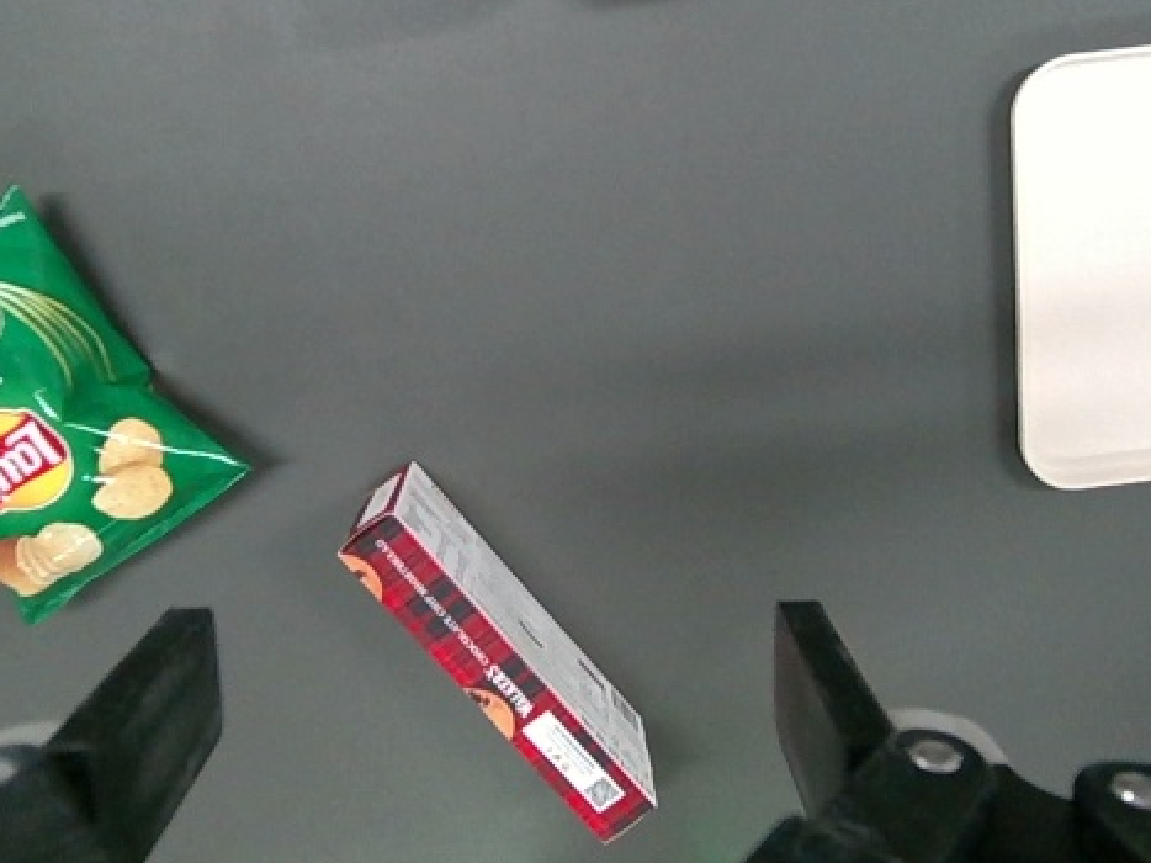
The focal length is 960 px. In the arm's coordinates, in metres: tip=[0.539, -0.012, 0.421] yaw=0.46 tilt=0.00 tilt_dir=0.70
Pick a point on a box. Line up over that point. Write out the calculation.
Box: at (412, 548)
Where the gripper would land: (533, 273)
Error right in the picture ≈ -0.067 m
Error up in the picture ≈ -0.141 m
Picture right, in the arm's axes = (cos(yaw), sin(yaw)) = (cos(0.46), sin(0.46)) = (0.896, 0.444)
Picture up, in the arm's axes = (-sin(yaw), cos(yaw)) = (-0.444, 0.896)
Move = error right * picture right + error up * picture up = -0.067 * (0.896, 0.444) + (-0.141) * (-0.444, 0.896) = (0.003, -0.156) m
Target = tip + move = (0.539, -0.012) + (0.003, -0.156) = (0.542, -0.168) m
Distance to move = sqrt(0.003^2 + (-0.156)^2) = 0.156 m
Already lined up (within 0.02 m)? 0.156 >= 0.02, so no
